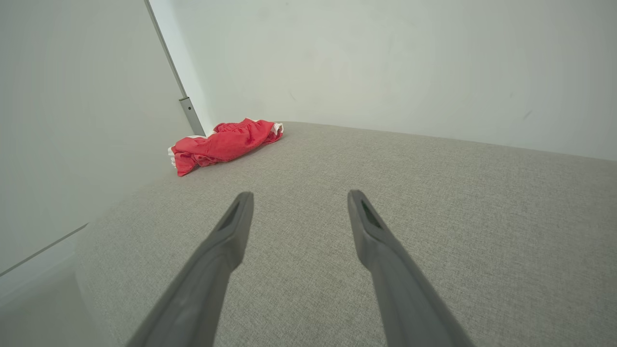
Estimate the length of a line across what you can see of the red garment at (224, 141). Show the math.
Physical size ≈ 20.1 cm
Endpoints: (174, 161), (274, 123)
Size in the image = √((274 - 174)² + (161 - 123)²) = 107 px
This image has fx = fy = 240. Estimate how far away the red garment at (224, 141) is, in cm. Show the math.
Distance from the camera = focal length × physical size / size in the image = 240 × 20.1 / 107 = 45.1 cm
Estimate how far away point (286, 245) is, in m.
0.241
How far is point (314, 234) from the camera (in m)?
0.243
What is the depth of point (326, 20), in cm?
56.7
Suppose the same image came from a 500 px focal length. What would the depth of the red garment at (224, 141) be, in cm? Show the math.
Distance from the camera = focal length × physical size / size in the image = 500 × 20.1 / 107 = 93.9 cm
